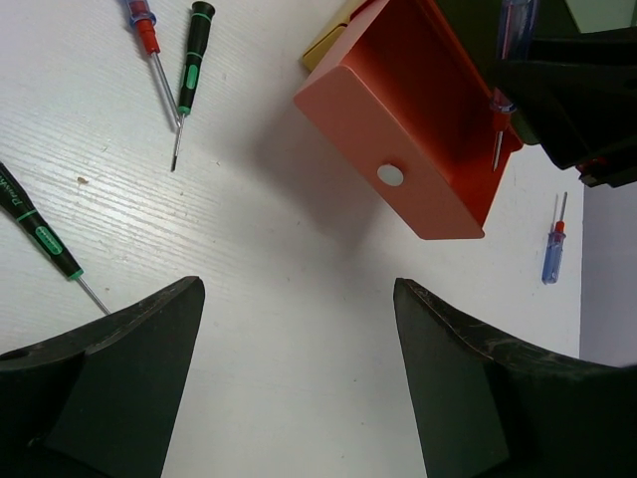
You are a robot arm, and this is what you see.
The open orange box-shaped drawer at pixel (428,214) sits two hundred twelve millimetres from the gripper's fingertips.
